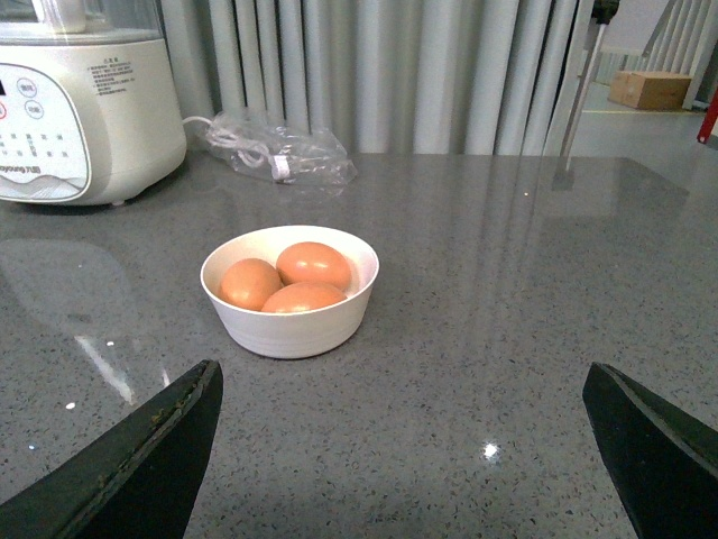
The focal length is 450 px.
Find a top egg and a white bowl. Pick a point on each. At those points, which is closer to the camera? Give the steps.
Top egg: pixel (307, 261), depth ≈ 32.8 cm
White bowl: pixel (293, 336), depth ≈ 26.9 cm
Compare the depths: 26.9 < 32.8
Closer to the camera: white bowl
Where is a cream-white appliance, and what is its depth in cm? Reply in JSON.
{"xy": [93, 131], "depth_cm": 43.9}
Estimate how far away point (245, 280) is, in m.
0.30
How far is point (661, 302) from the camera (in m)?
0.35
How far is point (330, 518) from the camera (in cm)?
20.2
